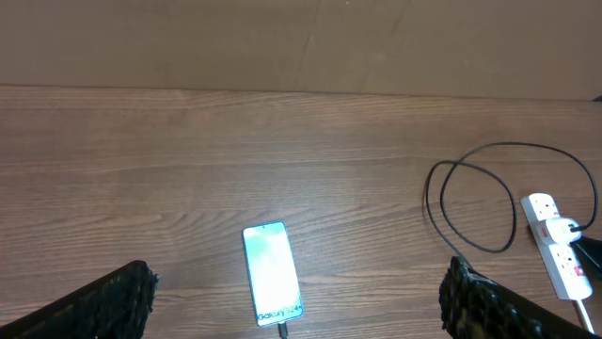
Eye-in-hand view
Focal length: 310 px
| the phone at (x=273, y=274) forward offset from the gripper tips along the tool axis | 30.9 cm |
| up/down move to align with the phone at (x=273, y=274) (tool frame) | 30.7 cm down |
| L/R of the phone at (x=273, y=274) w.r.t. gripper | left |
